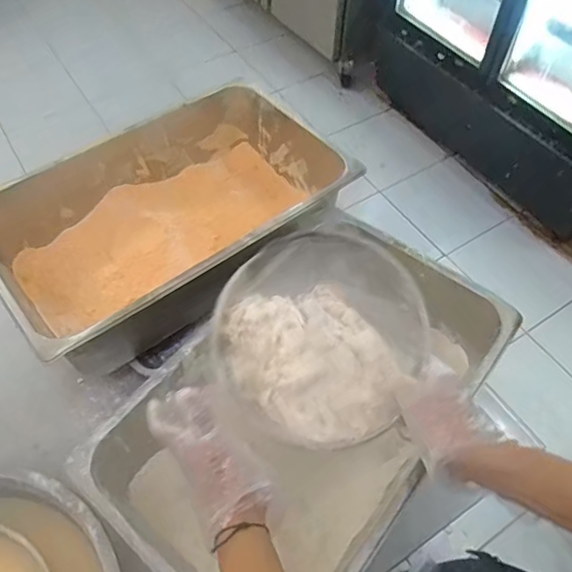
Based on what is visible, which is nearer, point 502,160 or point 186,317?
point 186,317

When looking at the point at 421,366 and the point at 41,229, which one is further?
the point at 41,229

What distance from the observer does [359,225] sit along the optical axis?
802mm

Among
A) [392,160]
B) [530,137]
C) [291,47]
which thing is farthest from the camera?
[291,47]

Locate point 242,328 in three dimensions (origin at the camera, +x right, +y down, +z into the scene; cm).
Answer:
(-4.9, 4.8, 59.5)

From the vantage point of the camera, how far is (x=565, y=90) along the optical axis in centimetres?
179.3

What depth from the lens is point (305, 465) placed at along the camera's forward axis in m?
0.737

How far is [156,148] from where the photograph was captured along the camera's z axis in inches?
35.99

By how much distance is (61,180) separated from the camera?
0.837 m

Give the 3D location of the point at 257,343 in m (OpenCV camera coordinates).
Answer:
(-0.032, 0.064, 0.592)

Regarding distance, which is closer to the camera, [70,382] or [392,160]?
[70,382]

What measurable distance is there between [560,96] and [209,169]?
56.03 inches

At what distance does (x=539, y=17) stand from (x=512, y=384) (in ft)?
3.984

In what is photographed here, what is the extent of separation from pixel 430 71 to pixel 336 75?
0.535 metres

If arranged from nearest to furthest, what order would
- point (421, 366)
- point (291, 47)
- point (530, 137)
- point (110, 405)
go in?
point (421, 366), point (110, 405), point (530, 137), point (291, 47)

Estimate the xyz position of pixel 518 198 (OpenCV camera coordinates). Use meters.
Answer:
(0.912, -0.343, 2.075)

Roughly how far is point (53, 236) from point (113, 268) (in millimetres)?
126

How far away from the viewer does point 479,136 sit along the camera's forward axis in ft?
6.792

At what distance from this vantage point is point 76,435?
776mm

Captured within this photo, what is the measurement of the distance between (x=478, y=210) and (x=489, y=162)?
0.684 feet

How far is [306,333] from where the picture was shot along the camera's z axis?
57.8cm

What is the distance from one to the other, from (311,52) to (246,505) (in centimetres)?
249.6

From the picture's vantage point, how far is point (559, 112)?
1.842 meters
